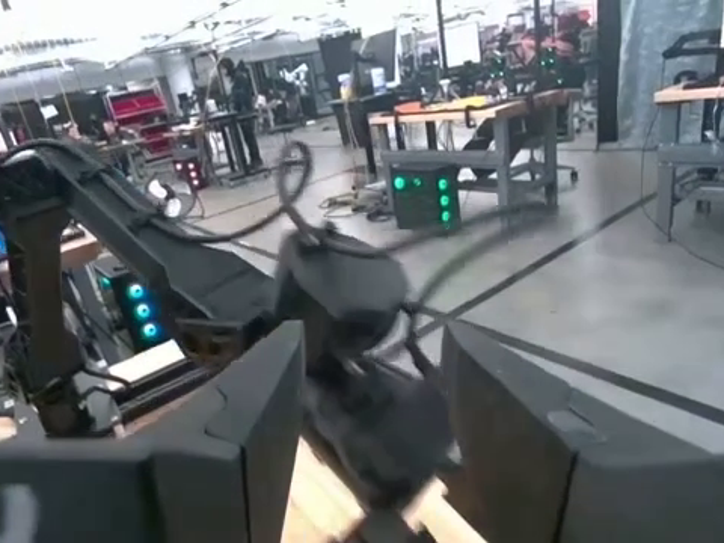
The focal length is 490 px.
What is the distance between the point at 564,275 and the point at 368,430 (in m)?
2.651

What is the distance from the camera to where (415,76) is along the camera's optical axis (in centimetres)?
365.5

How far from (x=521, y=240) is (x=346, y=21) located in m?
3.412

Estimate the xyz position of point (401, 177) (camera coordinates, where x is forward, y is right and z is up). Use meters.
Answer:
(3.457, 0.272, 0.661)

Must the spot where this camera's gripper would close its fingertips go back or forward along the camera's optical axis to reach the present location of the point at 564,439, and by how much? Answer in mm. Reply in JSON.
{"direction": "back", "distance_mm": 45}

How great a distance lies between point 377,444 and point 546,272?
8.741 ft

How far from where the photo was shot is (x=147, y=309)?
2249mm

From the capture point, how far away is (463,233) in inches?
134.97

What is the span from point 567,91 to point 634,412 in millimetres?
2336

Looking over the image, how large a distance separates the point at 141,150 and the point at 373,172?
7.919ft

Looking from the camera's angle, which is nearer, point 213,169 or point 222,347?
point 222,347

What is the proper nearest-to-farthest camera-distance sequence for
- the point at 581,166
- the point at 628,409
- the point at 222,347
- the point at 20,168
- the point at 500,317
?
the point at 222,347, the point at 20,168, the point at 628,409, the point at 500,317, the point at 581,166

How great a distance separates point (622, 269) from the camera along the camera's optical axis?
105.28 inches

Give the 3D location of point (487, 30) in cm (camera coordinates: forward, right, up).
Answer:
(388.8, 98.0, 188.8)

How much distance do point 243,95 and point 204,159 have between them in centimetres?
80.7

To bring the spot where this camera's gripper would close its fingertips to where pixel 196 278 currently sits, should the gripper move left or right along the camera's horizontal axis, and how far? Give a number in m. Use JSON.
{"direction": "left", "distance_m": 0.124}

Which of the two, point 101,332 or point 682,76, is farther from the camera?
point 682,76

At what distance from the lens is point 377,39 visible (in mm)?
3719

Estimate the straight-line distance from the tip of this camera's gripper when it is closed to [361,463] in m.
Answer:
0.194

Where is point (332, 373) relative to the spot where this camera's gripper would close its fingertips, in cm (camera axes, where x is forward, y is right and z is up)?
(18.0, -2.0, -4.2)

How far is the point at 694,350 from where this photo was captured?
2004 millimetres

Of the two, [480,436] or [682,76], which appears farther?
[682,76]

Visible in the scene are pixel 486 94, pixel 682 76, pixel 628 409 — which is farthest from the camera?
pixel 486 94

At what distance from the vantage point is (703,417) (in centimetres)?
168.1

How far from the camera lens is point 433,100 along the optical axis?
3587 millimetres

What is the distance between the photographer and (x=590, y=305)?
2394 millimetres

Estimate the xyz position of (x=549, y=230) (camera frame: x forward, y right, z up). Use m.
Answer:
(3.267, 1.211, 0.271)
